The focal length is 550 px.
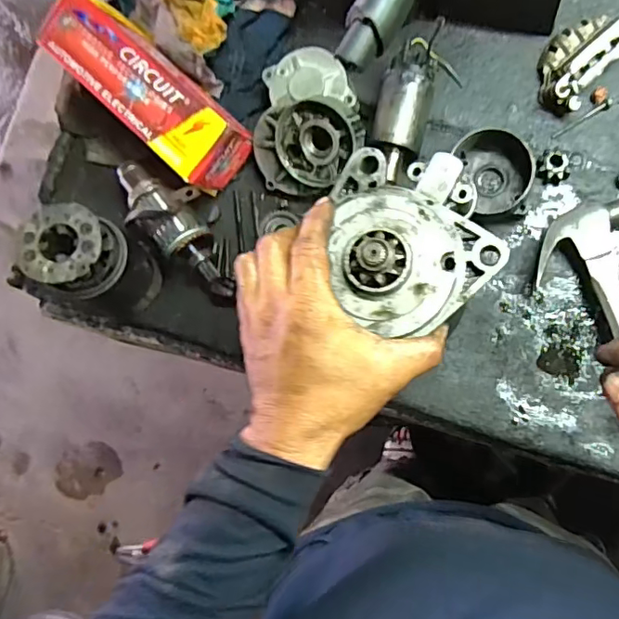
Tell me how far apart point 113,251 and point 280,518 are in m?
0.309

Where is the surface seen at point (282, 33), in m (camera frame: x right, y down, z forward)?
(-0.023, -0.285, 0.593)

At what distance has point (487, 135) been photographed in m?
0.514

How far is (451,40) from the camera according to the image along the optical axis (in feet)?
1.835

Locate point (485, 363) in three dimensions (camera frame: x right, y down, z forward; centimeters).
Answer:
(17.3, 5.3, 51.4)

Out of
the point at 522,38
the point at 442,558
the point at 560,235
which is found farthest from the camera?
the point at 522,38

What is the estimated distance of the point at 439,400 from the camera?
51.9 centimetres

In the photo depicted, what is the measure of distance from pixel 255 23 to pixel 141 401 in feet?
3.716

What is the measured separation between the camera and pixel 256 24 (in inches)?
23.09

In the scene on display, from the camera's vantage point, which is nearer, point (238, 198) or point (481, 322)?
point (481, 322)

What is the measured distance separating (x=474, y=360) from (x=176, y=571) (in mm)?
321

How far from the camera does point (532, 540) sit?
32.1 cm

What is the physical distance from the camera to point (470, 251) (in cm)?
34.9

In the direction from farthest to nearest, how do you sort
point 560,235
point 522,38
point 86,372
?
point 86,372, point 522,38, point 560,235

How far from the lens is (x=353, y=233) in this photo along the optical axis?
36.7 cm

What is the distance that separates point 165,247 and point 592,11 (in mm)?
488

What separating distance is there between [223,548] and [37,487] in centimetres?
138.6

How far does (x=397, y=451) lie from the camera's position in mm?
1275

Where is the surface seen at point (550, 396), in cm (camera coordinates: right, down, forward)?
(23.2, 8.4, 49.3)

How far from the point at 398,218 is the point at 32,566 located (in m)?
1.461

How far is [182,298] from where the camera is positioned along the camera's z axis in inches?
23.88

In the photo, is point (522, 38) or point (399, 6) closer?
point (399, 6)

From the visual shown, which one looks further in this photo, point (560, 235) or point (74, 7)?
point (74, 7)
